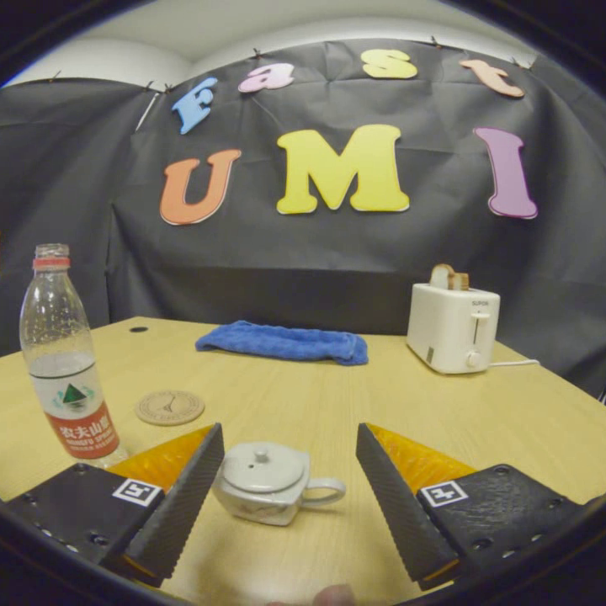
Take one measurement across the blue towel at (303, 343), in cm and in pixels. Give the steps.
Real span ~ 35.0 cm
Edges: (206, 334), (366, 350)
Span in the image = sqrt((366 - 206)**2 + (350 - 334)**2) = 161 px
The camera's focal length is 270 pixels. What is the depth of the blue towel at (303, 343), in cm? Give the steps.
Depth = focal length * real span / span in the image = 270 * 35.0 / 161 = 58.7 cm
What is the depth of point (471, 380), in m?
0.368
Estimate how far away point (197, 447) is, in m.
0.112
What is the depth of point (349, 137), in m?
0.599
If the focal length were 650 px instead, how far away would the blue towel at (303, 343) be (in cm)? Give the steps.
Depth = focal length * real span / span in the image = 650 * 35.0 / 161 = 141.3 cm
